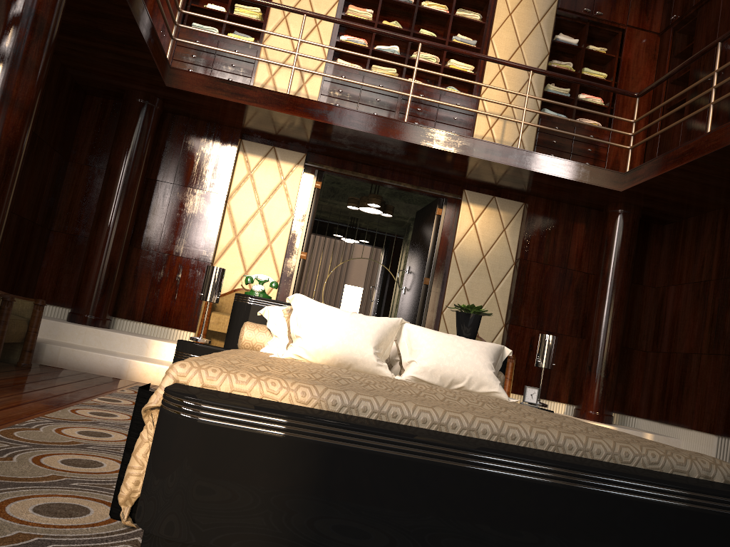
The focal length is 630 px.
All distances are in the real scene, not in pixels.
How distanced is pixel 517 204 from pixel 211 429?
203 inches

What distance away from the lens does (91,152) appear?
213 inches

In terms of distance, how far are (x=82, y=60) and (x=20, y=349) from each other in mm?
2206

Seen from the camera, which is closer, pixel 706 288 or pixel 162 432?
pixel 162 432

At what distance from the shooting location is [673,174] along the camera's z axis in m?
4.70

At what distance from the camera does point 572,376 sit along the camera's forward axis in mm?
5754

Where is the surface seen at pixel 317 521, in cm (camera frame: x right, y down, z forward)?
(-9, 47, 121)

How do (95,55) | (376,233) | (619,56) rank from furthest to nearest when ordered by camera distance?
(376,233), (619,56), (95,55)

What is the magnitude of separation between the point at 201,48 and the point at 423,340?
13.8 feet

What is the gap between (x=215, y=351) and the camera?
10.0 feet

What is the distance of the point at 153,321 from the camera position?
534 cm

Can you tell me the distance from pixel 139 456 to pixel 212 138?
4.52 meters

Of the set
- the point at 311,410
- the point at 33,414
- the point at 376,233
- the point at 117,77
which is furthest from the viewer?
the point at 376,233

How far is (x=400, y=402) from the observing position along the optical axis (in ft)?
5.00

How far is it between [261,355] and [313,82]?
367 centimetres

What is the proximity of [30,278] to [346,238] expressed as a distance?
11.8 feet

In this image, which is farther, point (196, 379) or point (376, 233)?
point (376, 233)

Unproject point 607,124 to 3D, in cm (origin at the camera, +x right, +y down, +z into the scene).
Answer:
(241, -148, 629)

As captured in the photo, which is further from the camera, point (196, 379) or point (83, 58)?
point (83, 58)

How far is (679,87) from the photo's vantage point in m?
6.18

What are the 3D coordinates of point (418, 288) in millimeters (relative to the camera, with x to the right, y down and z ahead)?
(514, 146, 6038)

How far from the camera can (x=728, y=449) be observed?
15.7 ft

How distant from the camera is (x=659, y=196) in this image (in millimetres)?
5235
